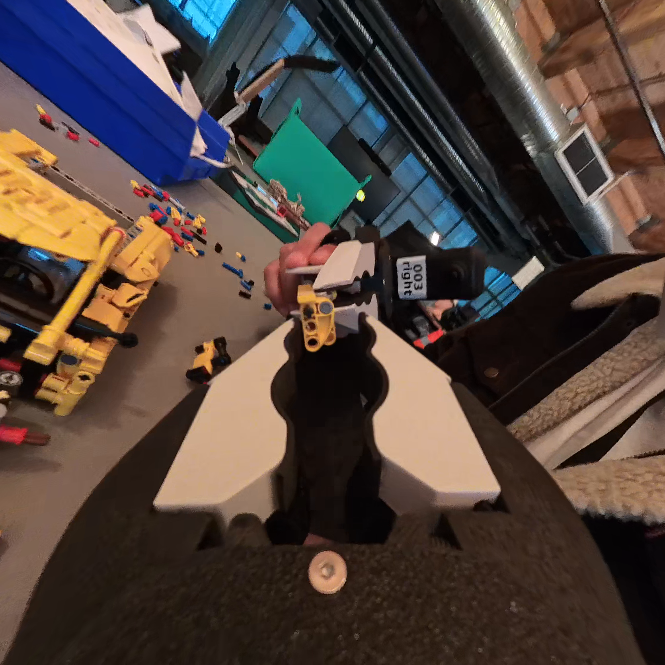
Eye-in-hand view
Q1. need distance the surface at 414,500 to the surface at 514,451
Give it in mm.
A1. 27

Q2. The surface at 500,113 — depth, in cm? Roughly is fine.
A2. 418

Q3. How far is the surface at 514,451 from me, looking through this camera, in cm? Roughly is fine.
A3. 7

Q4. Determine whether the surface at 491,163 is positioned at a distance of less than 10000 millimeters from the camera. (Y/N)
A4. Y.

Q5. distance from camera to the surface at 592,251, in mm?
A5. 4009

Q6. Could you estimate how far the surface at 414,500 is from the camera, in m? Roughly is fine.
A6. 0.06

